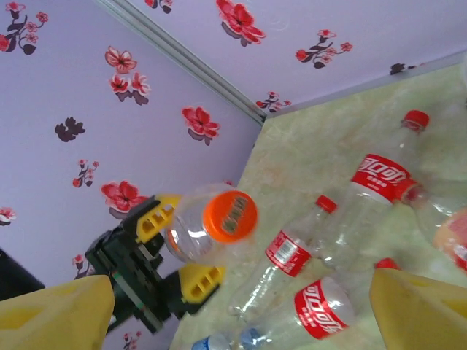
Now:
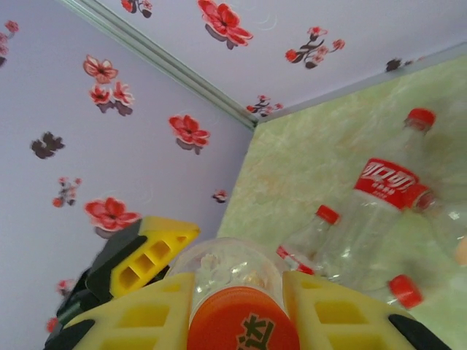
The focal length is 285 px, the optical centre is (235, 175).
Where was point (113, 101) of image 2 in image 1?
[131, 91]
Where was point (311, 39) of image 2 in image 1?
[321, 41]
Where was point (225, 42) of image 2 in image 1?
[239, 40]
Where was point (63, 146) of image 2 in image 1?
[84, 131]
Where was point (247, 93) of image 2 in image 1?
[258, 89]
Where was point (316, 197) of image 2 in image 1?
[317, 189]
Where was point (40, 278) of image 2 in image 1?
[59, 251]
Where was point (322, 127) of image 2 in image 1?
[326, 124]
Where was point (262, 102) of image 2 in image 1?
[271, 98]
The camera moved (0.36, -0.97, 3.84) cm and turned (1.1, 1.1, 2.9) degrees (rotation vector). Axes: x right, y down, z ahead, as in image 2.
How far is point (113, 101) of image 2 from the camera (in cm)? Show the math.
Match in image 1: (131, 91)
Lens distortion: small
Corrected for the turn = (131, 91) rotated by (-1.1, -1.1, -2.9) degrees = (121, 102)
Disparity in x = 121 - 113 = 8 px, too small to triangulate
Depth: about 63.1 cm
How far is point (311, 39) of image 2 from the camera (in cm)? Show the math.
Match in image 1: (321, 41)
Lens distortion: small
Corrected for the turn = (321, 41) rotated by (-1.1, -1.1, -2.9) degrees = (308, 44)
Disparity in y = 44 - 39 = 5 px, too small to triangulate
Depth: about 50.0 cm
